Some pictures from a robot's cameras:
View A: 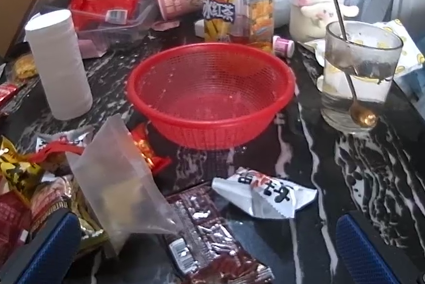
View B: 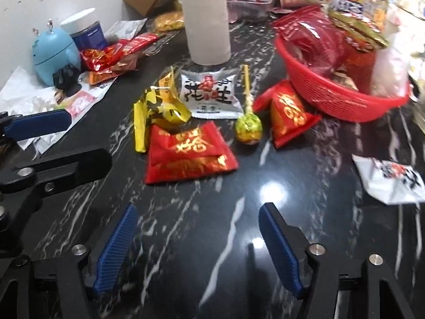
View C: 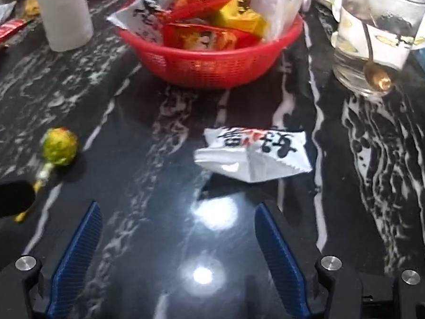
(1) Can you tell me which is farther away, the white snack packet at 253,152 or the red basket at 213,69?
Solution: the red basket
